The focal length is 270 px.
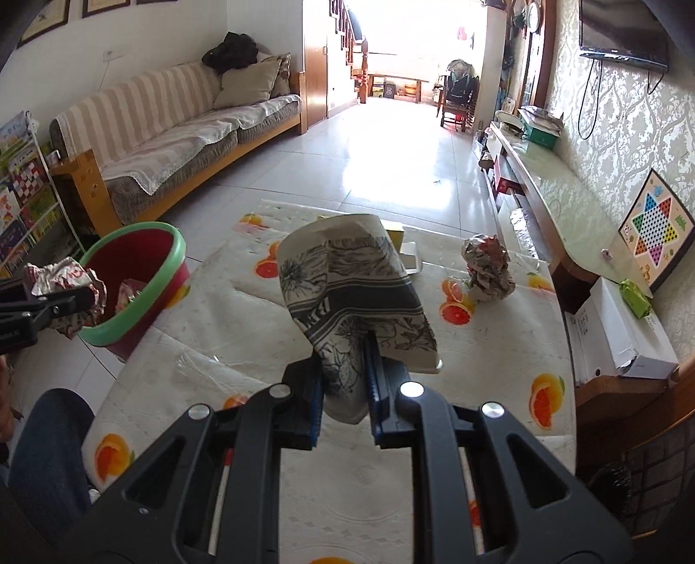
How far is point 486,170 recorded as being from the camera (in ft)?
4.99

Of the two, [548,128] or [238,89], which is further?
[238,89]

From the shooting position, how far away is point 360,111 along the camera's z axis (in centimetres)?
289.1

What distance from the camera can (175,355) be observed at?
0.816 ft

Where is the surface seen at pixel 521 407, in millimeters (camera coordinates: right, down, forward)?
(188, 144, 212)

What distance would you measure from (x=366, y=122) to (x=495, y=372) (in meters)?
2.83

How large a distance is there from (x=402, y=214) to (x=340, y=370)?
123.5 cm

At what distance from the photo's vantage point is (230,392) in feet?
0.75

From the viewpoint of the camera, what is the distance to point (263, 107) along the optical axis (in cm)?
151.3

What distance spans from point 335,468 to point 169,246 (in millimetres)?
419

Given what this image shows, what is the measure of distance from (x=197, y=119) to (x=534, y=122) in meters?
2.18

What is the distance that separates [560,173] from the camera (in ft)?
2.88

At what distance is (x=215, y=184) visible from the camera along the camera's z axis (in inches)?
57.82

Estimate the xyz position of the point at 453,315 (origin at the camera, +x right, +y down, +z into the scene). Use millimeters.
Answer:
(130, 52, 301)

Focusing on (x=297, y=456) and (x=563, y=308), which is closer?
(x=297, y=456)

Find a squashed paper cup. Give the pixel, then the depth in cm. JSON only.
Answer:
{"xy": [348, 286], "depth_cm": 10.5}

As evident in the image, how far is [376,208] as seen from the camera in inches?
50.32

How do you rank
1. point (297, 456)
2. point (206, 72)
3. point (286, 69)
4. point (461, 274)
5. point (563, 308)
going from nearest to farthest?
point (297, 456) < point (461, 274) < point (563, 308) < point (206, 72) < point (286, 69)
